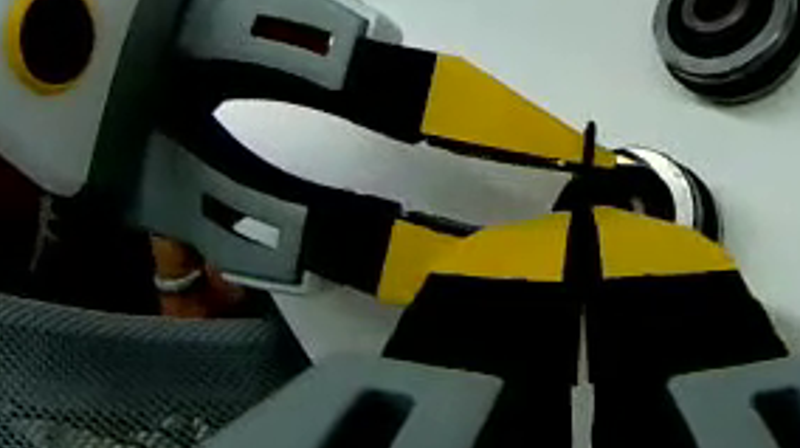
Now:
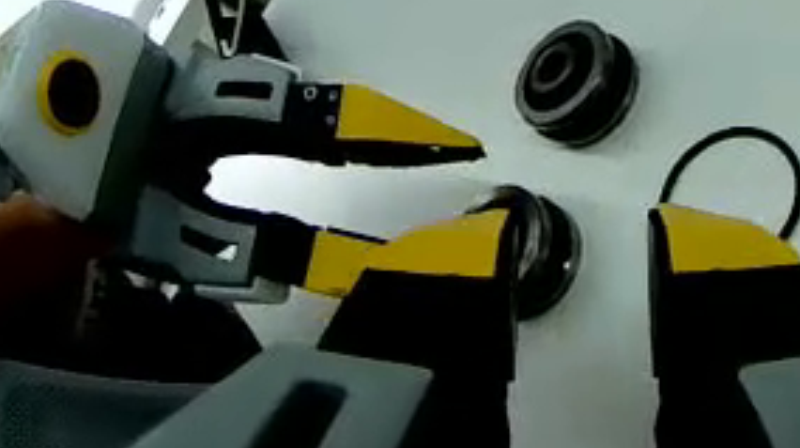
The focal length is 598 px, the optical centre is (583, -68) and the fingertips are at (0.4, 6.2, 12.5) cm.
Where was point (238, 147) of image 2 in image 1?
[272, 93]
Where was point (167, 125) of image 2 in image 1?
[183, 62]
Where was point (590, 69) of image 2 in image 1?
[769, 12]
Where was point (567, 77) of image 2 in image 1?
[740, 19]
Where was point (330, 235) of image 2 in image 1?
[408, 222]
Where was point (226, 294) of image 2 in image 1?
[266, 288]
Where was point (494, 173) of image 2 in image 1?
[625, 130]
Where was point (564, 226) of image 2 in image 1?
[710, 203]
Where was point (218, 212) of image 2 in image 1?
[256, 182]
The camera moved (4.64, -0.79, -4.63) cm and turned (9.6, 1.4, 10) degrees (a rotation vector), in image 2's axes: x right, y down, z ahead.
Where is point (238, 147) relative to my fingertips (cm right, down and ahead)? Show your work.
In image 1: (272, 93)
Lens distortion: too large to triangulate
Depth by eye ≈ 17.7 cm
Right of the camera ≈ -12.3 cm
Down from the camera ≈ 7.7 cm
Offset = (right, down, depth) - fingertips = (-12.3, 7.7, 17.7) - (0.4, 6.2, 12.5) = (-12.7, 1.5, 5.2) cm
If I closed now, would that point be between the fingertips? no
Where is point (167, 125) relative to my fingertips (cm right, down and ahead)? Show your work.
In image 1: (183, 62)
Lens distortion: too large to triangulate
Depth by eye ≈ 16.8 cm
Right of the camera ≈ -14.9 cm
Down from the camera ≈ 6.9 cm
Offset = (right, down, depth) - fingertips = (-14.9, 6.9, 16.8) - (0.4, 6.2, 12.5) = (-15.3, 0.7, 4.3) cm
If I closed now, would that point be between the fingertips? no
